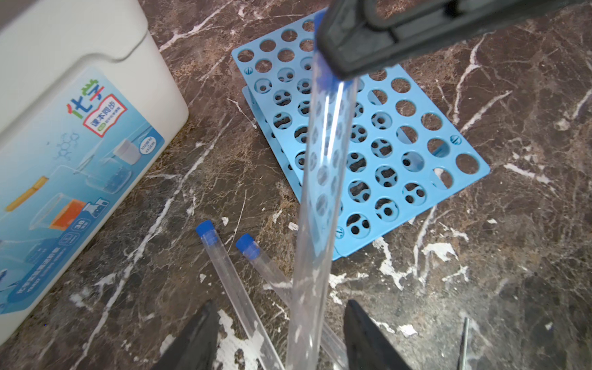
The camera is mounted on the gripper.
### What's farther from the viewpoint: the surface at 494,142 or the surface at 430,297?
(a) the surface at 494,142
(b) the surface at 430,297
a

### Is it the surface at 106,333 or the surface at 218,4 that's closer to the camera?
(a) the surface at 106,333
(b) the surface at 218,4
a

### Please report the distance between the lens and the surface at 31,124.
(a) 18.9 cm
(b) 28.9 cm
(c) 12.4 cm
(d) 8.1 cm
c

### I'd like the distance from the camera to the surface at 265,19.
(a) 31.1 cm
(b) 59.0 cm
a

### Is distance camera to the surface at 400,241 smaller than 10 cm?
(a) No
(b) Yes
a

